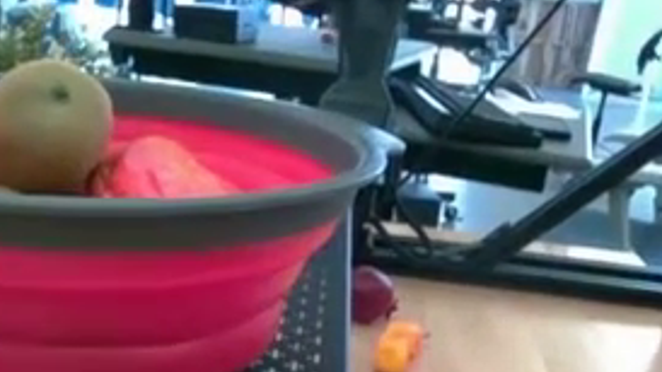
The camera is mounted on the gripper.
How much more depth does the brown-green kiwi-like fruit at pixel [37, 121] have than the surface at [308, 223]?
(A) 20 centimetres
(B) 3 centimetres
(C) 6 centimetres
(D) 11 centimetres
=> C
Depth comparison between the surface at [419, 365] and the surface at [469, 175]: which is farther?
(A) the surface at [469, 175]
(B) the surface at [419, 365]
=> A
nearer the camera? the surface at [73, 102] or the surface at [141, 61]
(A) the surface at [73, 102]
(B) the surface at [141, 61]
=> A
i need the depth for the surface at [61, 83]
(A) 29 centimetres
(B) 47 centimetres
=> A
